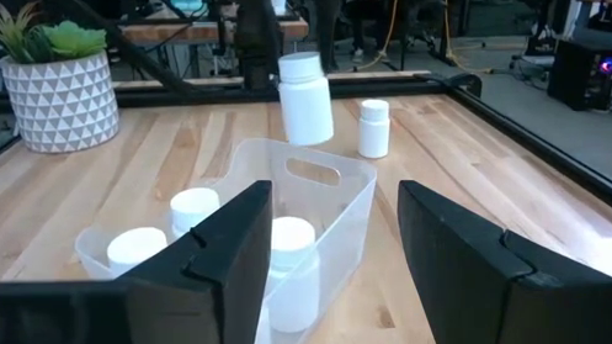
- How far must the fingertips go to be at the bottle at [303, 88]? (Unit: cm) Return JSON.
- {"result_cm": 20.9}
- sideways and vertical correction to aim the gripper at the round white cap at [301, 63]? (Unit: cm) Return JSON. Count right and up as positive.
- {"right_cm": -1.5, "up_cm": 0.1}
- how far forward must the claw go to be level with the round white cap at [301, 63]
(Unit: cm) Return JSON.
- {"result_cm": 20.8}
